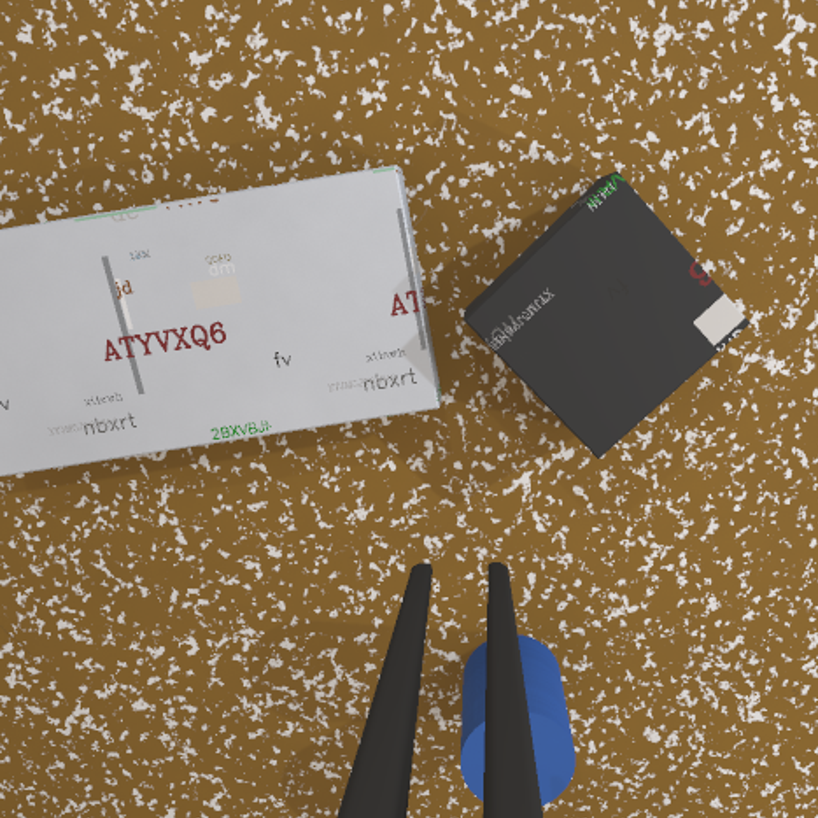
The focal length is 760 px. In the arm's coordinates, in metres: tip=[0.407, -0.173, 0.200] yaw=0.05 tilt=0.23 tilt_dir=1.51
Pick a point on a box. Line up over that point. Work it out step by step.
Box: at (605, 314)
Spot straight below the gripper: (468, 409)
Gap right in the image ≈ 0.051 m
Gap up in the image ≈ 0.045 m
Image right, in the arm's axes = (cos(yaw), sin(yaw)) = (cos(0.05), sin(0.05)) = (0.999, 0.050)
Image up, in the arm's axes = (-sin(yaw), cos(yaw)) = (-0.050, 0.999)
Move = gap right × image right + gap up × image up = 0.051 × (0.999, 0.050) + 0.045 × (-0.050, 0.999) = (0.049, 0.048) m
Target = tip + move = (0.407, -0.173) + (0.049, 0.048) = (0.456, -0.125) m
Length of the move = √(0.049² + 0.048²) = 0.069 m
Lined up before the move (within 0.02 m)? 0.069 ≥ 0.02, so no
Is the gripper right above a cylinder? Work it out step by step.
Cylinder: at (542, 717)
Spot straight below the gripper: (468, 409)
Gap right in the image ≈ 0.027 m
Gap up in the image ≈ -0.112 m
Image right, in the arm's axes = (cos(yaw), sin(yaw)) = (cos(0.05), sin(0.05)) = (0.999, 0.050)
Image up, in the arm's axes = (-sin(yaw), cos(yaw)) = (-0.050, 0.999)
Move = gap right × image right + gap up × image up = 0.027 × (0.999, 0.050) + (-0.112) × (-0.050, 0.999) = (0.033, -0.111) m
Target = tip + move = (0.407, -0.173) + (0.033, -0.111) = (0.440, -0.284) m
Length of the move = √(0.033² + (-0.111)²) = 0.116 m
Lined up (within 0.02 m)? 0.116 ≥ 0.02, so no
